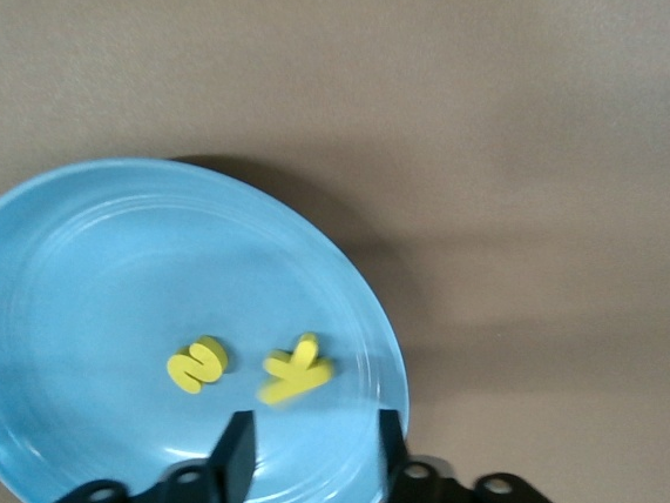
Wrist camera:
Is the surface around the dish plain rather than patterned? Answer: Yes, the surface is plain.
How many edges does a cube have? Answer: Twelve edges
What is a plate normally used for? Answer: A plate is normally used for holding or serving food.
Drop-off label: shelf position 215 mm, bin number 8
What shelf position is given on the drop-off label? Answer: The shelf position is 215 mm.
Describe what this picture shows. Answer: Two small yellow pieces, one of them shaped like a letter K, sit on a round blue plate on a plain brownish surface, with dark gripper fingers at the bottom edge.
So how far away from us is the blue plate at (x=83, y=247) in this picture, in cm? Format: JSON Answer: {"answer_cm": 18.8}
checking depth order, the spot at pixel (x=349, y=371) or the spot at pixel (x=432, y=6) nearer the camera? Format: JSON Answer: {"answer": "spot at pixel (x=432, y=6)"}
